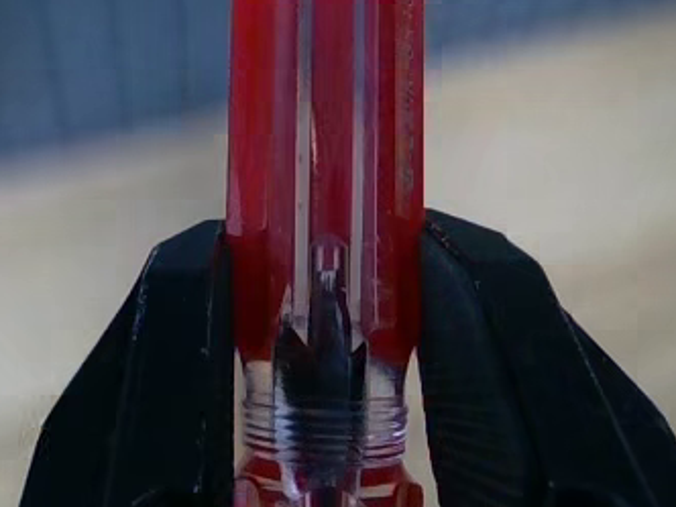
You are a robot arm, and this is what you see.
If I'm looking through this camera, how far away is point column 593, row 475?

66 mm.

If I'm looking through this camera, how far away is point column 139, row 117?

331 mm.

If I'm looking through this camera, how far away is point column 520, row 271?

85 mm.

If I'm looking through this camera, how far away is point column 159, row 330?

75 mm.

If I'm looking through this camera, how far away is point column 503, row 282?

83 mm.

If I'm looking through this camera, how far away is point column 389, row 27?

94 mm.

